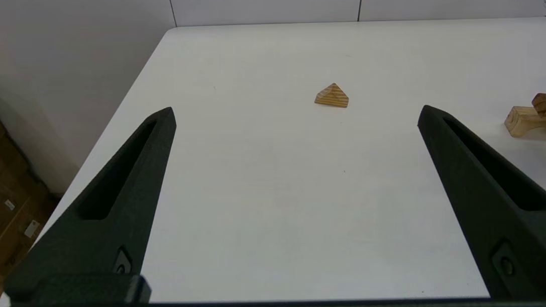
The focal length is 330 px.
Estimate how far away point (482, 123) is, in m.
0.44
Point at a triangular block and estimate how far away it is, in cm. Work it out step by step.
Position in the image: (332, 97)
Endpoints: (319, 92), (347, 96)
Apparent size = sqrt((347 - 319)**2 + (96 - 92)**2) = 28 px
Actual size ~ 4.2 cm
Depth = focal length * actual size / apparent size = 330 * 4.2 / 28 = 49.5 cm
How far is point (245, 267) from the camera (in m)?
0.30
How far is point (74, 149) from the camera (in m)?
0.99
